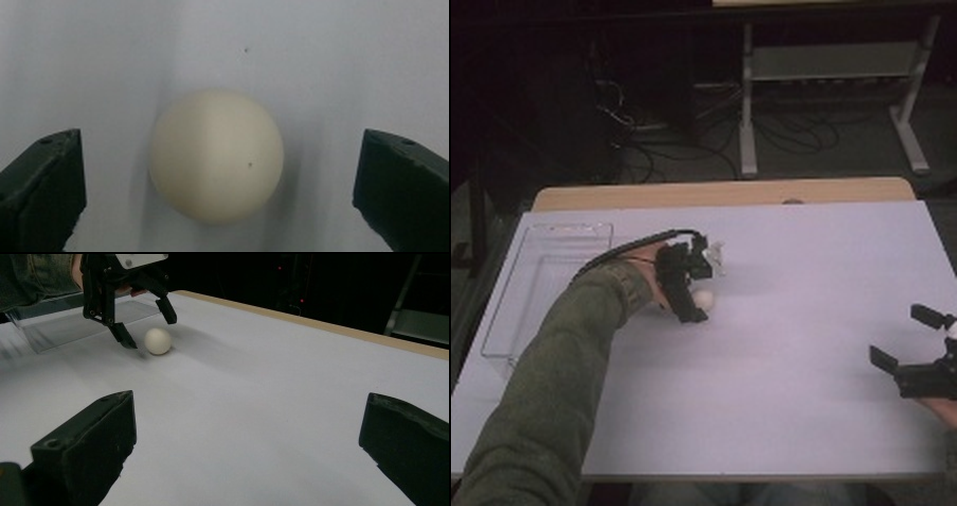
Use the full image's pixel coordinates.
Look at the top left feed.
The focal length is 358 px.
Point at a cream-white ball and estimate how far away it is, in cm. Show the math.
Position in the image: (216, 155)
Opposite edges: (205, 223), (226, 91)
Apparent span = sqrt((226 - 205)**2 + (223 - 91)**2) = 134 px
Physical span ~ 3.7 cm
Depth = focal length * physical span / apparent span = 358 * 3.7 / 134 = 9.9 cm
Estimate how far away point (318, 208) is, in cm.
12.6
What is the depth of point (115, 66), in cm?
13.8
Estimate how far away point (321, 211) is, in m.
0.13
